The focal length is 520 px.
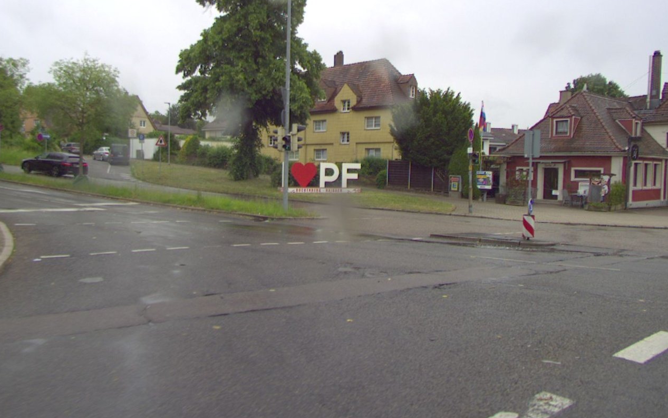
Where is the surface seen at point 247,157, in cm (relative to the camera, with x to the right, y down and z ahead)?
(-594, -337, 3509)

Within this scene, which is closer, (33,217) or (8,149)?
(33,217)

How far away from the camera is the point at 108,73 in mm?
24027

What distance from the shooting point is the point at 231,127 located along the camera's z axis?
35.6 metres

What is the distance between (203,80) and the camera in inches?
1315

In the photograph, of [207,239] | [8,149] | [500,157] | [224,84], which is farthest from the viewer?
[8,149]

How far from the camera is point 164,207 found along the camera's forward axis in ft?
62.8

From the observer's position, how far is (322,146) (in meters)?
49.8

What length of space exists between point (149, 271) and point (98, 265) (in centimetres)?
100

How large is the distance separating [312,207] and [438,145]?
1379 cm

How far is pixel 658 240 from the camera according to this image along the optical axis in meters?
17.3

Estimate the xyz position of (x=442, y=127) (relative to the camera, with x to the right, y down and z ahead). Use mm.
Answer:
(6670, -4893, 33629)

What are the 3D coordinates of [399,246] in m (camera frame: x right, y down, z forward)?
(1.54, 0.85, 12.84)

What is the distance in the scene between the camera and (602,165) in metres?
34.2

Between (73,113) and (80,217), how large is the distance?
37.5 ft

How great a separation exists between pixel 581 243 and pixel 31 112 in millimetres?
26817

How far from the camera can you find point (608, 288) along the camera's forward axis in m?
8.74

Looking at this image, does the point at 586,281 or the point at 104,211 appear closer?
the point at 586,281

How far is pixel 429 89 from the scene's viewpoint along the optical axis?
3481 cm

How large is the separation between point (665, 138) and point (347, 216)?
30682 mm

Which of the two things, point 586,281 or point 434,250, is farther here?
point 434,250

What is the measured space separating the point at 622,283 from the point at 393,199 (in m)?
19.2

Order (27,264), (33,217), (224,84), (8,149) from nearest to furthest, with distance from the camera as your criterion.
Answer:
(27,264) → (33,217) → (224,84) → (8,149)
